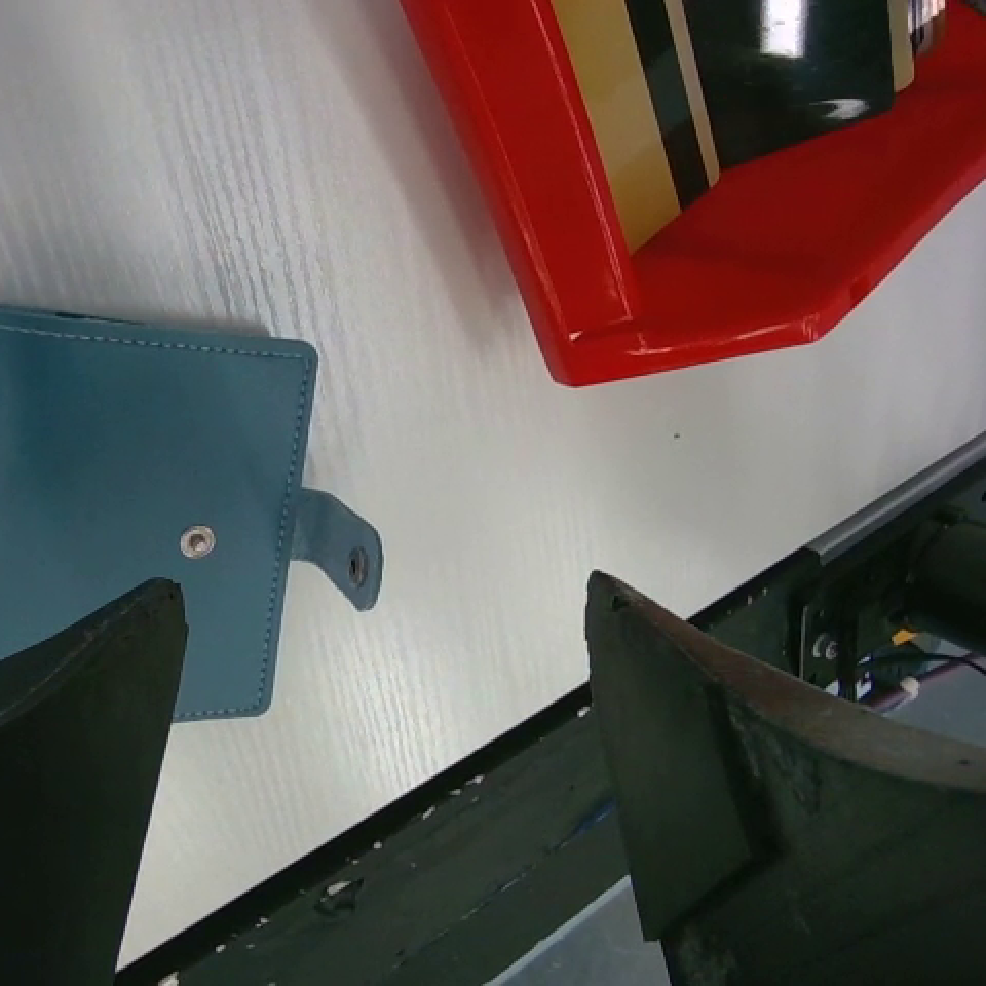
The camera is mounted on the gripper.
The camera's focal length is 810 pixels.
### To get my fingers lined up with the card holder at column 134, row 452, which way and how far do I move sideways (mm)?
56mm left.

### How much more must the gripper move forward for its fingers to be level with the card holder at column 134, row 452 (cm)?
4.3cm forward.

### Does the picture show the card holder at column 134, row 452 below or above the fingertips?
Above.

